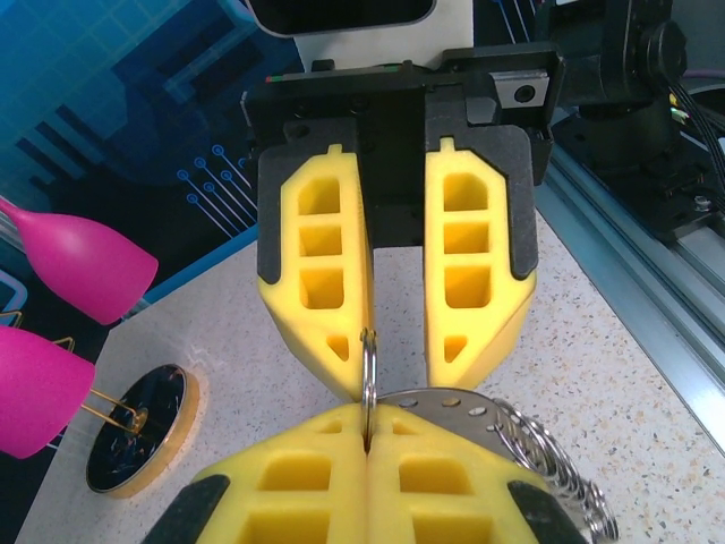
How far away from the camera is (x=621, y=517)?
0.233 m

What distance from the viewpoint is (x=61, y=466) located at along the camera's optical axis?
58.0 cm

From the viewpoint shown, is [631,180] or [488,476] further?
[631,180]

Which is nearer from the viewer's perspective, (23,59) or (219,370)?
(219,370)

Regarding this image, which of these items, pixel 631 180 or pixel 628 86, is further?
pixel 631 180

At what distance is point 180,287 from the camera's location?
74.0 cm

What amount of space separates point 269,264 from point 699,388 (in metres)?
0.275

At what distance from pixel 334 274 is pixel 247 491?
5.4cm

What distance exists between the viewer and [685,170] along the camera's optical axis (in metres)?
0.335

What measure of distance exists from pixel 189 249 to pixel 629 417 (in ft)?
2.343

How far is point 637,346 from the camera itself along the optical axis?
285 mm

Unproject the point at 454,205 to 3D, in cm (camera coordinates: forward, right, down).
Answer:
(11.4, 2.4, -1.7)

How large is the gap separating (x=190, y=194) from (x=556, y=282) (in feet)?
1.911

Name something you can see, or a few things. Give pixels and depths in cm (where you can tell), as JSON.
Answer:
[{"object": "keyring", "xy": [368, 365]}, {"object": "metal rail", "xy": [651, 266], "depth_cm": 32.1}, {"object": "flat silvery tag", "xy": [453, 404], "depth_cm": 9.2}]

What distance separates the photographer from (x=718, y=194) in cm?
31.2

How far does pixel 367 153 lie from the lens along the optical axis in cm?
13.7

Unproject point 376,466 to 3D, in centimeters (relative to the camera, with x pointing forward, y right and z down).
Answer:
(6.8, 0.2, 3.0)

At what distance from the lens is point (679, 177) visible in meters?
0.335
